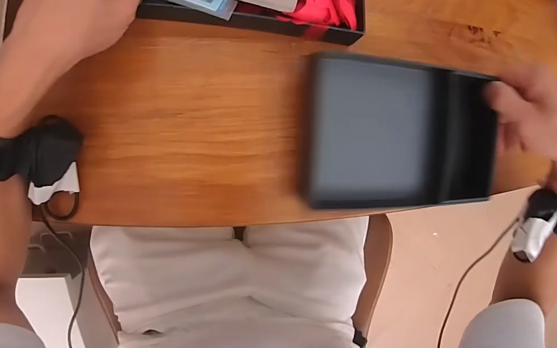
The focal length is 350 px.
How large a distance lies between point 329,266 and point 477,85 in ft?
1.029

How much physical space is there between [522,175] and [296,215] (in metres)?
0.252

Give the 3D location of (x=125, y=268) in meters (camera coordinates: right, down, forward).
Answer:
(-0.210, 0.140, 0.447)

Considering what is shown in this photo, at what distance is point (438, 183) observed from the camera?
0.970 ft

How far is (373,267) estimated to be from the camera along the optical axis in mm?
622

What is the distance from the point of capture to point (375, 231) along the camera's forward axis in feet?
2.011

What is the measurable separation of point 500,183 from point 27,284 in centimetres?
63.6

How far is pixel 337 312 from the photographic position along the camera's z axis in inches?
19.18

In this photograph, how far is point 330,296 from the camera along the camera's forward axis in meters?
0.483

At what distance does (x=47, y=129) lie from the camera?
20.5 cm

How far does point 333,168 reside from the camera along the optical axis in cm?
29.3

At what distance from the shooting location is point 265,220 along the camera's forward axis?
0.294 metres

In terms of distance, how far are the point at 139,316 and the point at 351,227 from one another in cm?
34.2

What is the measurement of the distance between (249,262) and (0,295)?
0.315m

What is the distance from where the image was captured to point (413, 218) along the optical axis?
3.652ft

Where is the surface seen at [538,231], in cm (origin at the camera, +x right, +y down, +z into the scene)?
(26.3, 6.9, 27.5)

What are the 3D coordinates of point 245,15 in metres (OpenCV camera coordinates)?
(-0.025, -0.127, 0.258)
